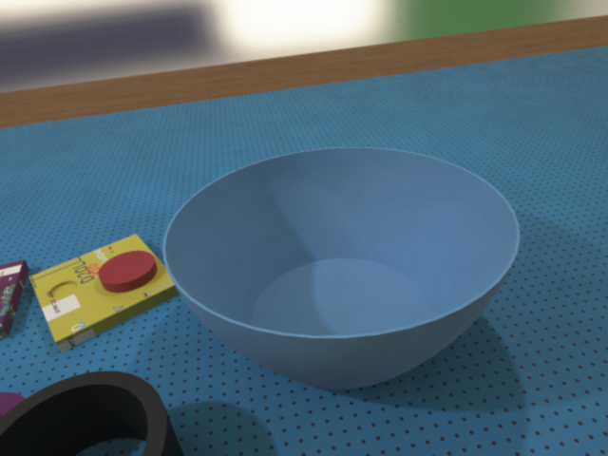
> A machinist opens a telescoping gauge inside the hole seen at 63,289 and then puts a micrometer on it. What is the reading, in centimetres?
2.2
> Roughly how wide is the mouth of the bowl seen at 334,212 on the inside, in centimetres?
21.2
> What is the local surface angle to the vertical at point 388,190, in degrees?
23
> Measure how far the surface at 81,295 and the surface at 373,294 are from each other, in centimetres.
23.5
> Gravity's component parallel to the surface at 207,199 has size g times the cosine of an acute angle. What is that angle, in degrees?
10
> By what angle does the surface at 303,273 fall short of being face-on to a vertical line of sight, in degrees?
0
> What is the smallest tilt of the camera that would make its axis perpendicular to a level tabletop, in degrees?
58
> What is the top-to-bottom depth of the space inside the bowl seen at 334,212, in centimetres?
8.4
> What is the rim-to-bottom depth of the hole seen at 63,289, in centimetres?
0.3
